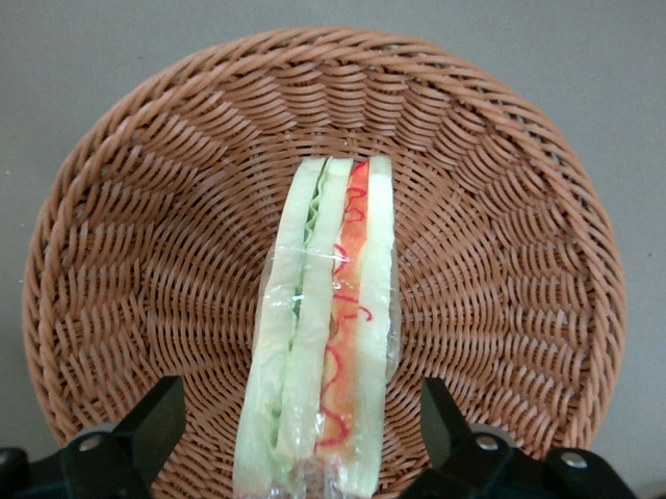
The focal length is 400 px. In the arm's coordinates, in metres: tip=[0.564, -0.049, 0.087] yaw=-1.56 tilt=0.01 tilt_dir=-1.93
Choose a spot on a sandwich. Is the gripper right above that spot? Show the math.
Sandwich: pixel (328, 323)
Going straight down, the gripper lands at: (305, 384)
Gap right in the image ≈ 0.009 m
Gap up in the image ≈ 0.028 m
Image right, in the arm's axes = (cos(yaw), sin(yaw)) = (cos(-1.56), sin(-1.56)) = (0.011, -1.000)
Image up, in the arm's axes = (-sin(yaw), cos(yaw)) = (1.000, 0.011)
Move = gap right * image right + gap up * image up = 0.009 * (0.011, -1.000) + 0.028 * (1.000, 0.011) = (0.028, -0.009) m
Goal = tip + move = (0.564, -0.049) + (0.028, -0.009) = (0.592, -0.058) m
Distance to move = sqrt(0.028^2 + (-0.009)^2) = 0.029 m
Lined up (within 0.02 m)? 0.029 >= 0.02, so no
